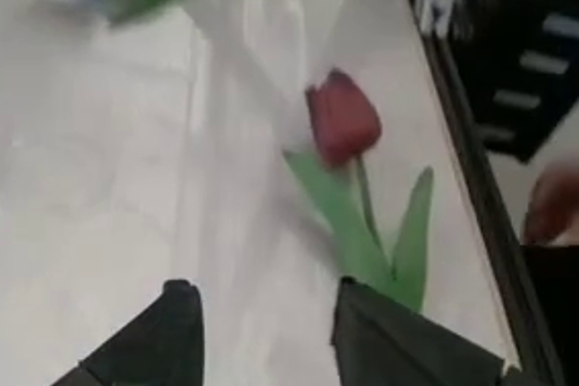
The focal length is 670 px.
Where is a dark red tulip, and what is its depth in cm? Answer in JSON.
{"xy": [342, 121], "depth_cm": 33.3}
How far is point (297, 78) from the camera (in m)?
0.397
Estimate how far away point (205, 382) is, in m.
0.252
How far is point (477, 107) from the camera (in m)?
0.631
